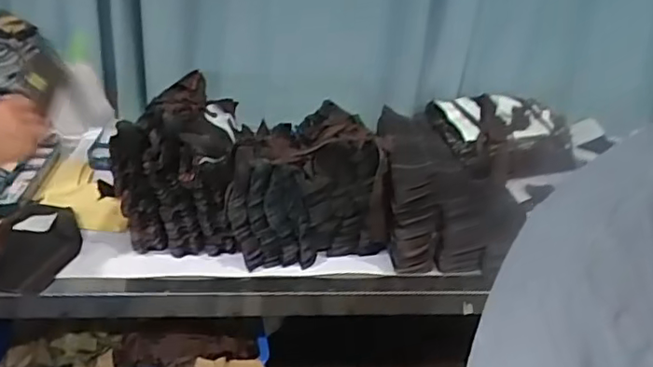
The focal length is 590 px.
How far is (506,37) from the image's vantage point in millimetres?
1709

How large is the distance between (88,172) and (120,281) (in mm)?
373

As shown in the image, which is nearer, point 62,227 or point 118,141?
point 118,141

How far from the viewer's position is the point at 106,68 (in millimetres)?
1560

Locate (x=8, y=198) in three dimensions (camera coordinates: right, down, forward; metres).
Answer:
(-0.604, 0.029, 1.124)

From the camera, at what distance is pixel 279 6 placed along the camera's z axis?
134.2 cm

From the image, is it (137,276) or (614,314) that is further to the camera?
(137,276)

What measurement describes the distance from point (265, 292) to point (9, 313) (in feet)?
1.339

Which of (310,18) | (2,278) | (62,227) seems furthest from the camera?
(310,18)

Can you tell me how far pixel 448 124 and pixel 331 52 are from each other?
486 mm

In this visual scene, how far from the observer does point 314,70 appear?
5.614 ft

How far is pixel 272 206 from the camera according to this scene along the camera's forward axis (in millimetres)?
988

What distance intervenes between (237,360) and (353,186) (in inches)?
15.66

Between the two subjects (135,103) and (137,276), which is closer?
(137,276)

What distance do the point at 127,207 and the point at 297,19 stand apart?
0.680 meters

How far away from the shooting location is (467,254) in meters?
1.048

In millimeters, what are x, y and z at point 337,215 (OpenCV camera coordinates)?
(19, 56, 1035)

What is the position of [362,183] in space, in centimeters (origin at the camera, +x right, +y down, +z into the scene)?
(6.2, 0.1, 102.8)

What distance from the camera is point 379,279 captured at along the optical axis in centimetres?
102.7

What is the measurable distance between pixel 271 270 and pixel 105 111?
421 mm

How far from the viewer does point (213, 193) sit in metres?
1.000

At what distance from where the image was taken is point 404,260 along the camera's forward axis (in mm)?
1032

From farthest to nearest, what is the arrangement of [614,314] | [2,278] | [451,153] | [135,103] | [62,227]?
1. [135,103]
2. [451,153]
3. [62,227]
4. [2,278]
5. [614,314]
